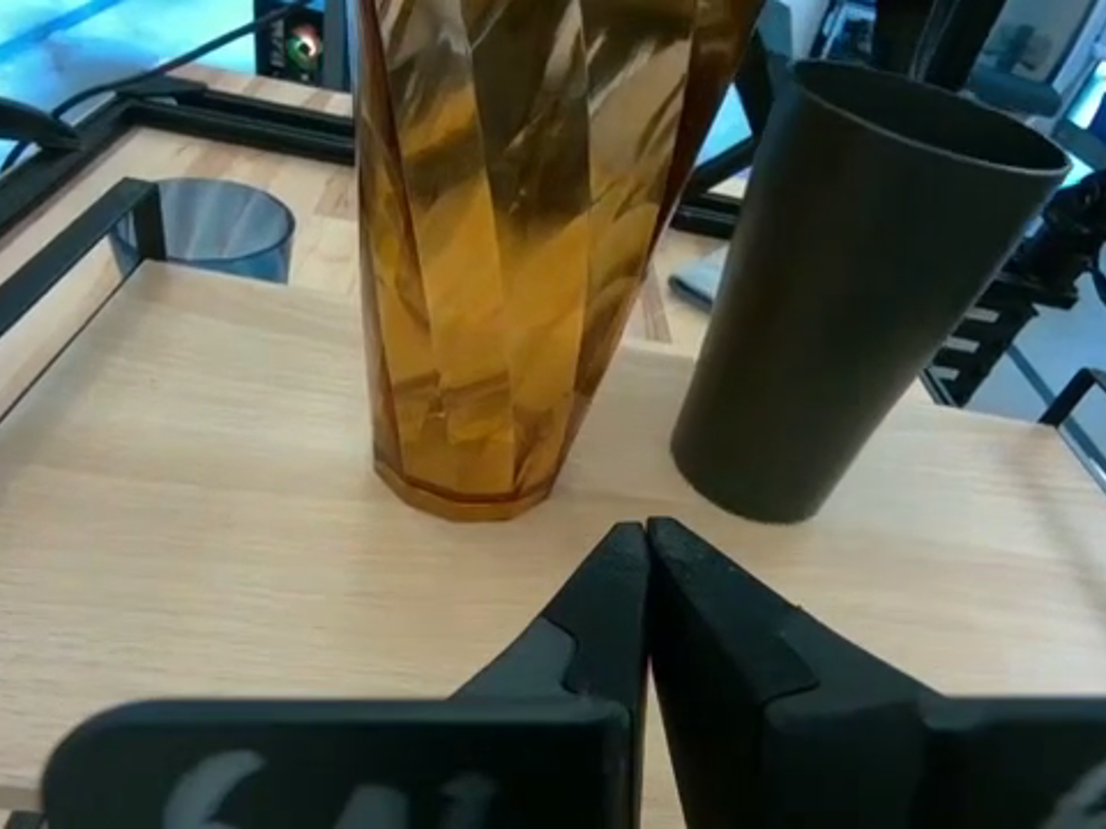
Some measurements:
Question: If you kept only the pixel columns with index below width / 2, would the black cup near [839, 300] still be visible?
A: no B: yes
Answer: A: no

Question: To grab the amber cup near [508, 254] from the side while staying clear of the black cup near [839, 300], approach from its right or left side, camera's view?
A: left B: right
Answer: A: left

